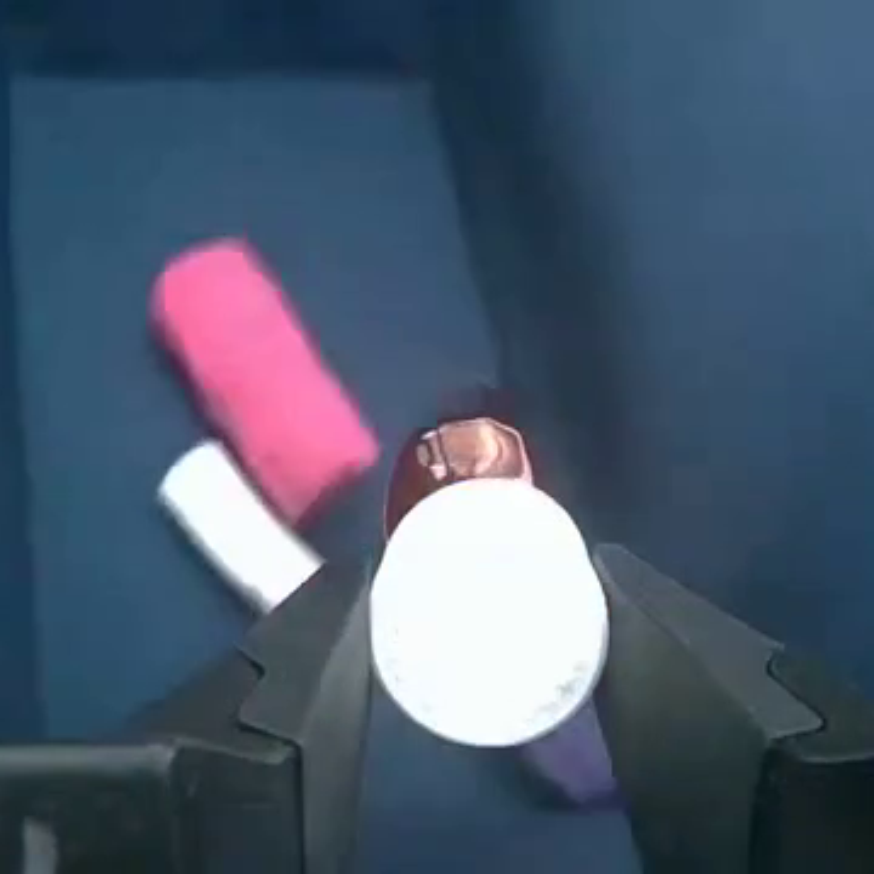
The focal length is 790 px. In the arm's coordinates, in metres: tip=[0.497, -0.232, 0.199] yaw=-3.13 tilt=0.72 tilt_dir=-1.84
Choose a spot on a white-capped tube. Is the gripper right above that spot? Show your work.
White-capped tube: pixel (489, 610)
Where the gripper would land: (477, 573)
Gap right in the picture ~ -0.006 m
Gap up in the picture ~ -0.007 m
Picture right, in the arm's axes = (cos(yaw), sin(yaw)) = (cos(-3.13), sin(-3.13)) = (-1.000, -0.012)
Picture up, in the arm's axes = (-sin(yaw), cos(yaw)) = (0.012, -1.000)
Move = gap right * picture right + gap up * picture up = -0.006 * (-1.000, -0.012) + (-0.007) * (0.012, -1.000) = (0.006, 0.007) m
New position = tip + move = (0.497, -0.232) + (0.006, 0.007) = (0.503, -0.225) m
Distance to move = sqrt(0.006**2 + 0.007**2) = 0.009 m
Lined up (within 0.02 m)? 0.009 < 0.02, so yes
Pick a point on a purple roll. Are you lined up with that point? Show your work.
Purple roll: pixel (569, 758)
Where the gripper would land: (477, 573)
Gap right in the picture ~ 0.082 m
Gap up in the picture ~ -0.032 m
Picture right, in the arm's axes = (cos(yaw), sin(yaw)) = (cos(-3.13), sin(-3.13)) = (-1.000, -0.012)
Picture up, in the arm's axes = (-sin(yaw), cos(yaw)) = (0.012, -1.000)
Move = gap right * picture right + gap up * picture up = 0.082 * (-1.000, -0.012) + (-0.032) * (0.012, -1.000) = (-0.082, 0.031) m
New position = tip + move = (0.497, -0.232) + (-0.082, 0.031) = (0.415, -0.201) m
Distance to move = sqrt((-0.082)**2 + 0.031**2) = 0.088 m
Lined up (within 0.02 m)? 0.088 >= 0.02, so no
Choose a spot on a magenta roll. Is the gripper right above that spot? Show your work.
Magenta roll: pixel (258, 375)
Where the gripper would land: (477, 573)
Gap right in the picture ~ -0.025 m
Gap up in the picture ~ 0.095 m
Picture right, in the arm's axes = (cos(yaw), sin(yaw)) = (cos(-3.13), sin(-3.13)) = (-1.000, -0.012)
Picture up, in the arm's axes = (-sin(yaw), cos(yaw)) = (0.012, -1.000)
Move = gap right * picture right + gap up * picture up = -0.025 * (-1.000, -0.012) + 0.095 * (0.012, -1.000) = (0.026, -0.095) m
New position = tip + move = (0.497, -0.232) + (0.026, -0.095) = (0.523, -0.327) m
Distance to move = sqrt(0.026**2 + (-0.095)**2) = 0.098 m
Lined up (within 0.02 m)? 0.098 >= 0.02, so no
